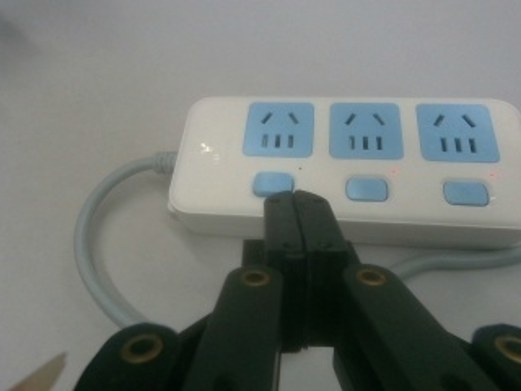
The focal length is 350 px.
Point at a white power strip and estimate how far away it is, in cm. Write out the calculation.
Position in the image: (357, 168)
Edge pixels: (357, 241), (359, 97)
Span in the image = √((359 − 357)² + (241 − 97)²) = 144 px
Actual span ≈ 7.3 cm
Distance from the camera = focal length × actual span ÷ span in the image = 350 × 7.3 ÷ 144 = 17.7 cm
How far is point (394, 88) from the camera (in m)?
0.22
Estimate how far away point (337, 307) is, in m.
0.08
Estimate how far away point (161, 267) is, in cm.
18.1
